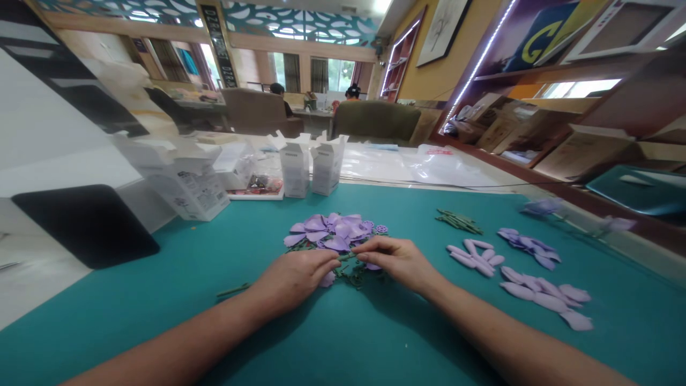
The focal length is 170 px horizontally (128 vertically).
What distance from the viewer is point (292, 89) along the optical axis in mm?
5422

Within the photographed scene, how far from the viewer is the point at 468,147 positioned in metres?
1.006

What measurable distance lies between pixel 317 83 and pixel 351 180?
21.724 ft

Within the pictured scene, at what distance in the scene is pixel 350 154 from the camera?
960mm

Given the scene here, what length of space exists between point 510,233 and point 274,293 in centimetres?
56.6

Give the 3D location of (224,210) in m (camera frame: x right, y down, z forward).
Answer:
(-0.302, 0.056, 0.433)

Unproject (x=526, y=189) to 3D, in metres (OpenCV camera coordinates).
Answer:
(0.712, -0.020, 0.649)

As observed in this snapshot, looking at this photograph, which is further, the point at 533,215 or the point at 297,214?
the point at 533,215

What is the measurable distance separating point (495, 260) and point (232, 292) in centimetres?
48.4

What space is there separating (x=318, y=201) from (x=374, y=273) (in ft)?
0.923

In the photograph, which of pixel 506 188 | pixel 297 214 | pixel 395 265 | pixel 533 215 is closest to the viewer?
pixel 395 265

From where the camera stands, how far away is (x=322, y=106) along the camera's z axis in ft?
12.806

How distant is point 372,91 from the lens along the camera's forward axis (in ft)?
17.049

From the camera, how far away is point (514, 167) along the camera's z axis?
75.2 cm

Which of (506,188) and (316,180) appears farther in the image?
(506,188)

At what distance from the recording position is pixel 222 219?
1.301 feet

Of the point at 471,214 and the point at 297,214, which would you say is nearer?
the point at 297,214

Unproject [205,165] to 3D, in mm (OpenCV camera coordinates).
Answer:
(-284, -78, 350)

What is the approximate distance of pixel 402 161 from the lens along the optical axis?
885 mm

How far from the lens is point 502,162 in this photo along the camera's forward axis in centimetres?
80.3

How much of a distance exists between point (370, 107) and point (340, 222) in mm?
1476

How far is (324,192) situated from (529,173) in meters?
0.849

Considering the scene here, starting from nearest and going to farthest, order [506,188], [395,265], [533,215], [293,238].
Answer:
[395,265] → [293,238] → [533,215] → [506,188]
